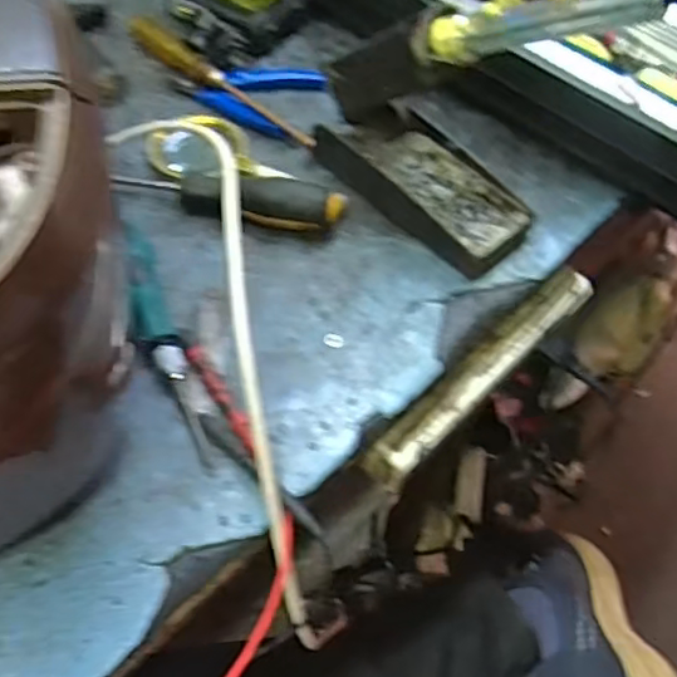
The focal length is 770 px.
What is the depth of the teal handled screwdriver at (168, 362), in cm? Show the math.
Edge pixels: (125, 222), (202, 466)
True size across the view ≈ 15.5 cm
Size in pixels = √((202 − 125)² + (466 − 222)²) = 256 px
Depth = focal length × true size ÷ size in pixels = 770 × 15.5 ÷ 256 = 46.6 cm
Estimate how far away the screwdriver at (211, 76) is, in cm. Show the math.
Edge pixels: (134, 18), (309, 149)
True size across the view ≈ 17.2 cm
Size in pixels = √((309 − 134)² + (149 − 18)²) = 219 px
Depth = focal length × true size ÷ size in pixels = 770 × 17.2 ÷ 219 = 60.5 cm
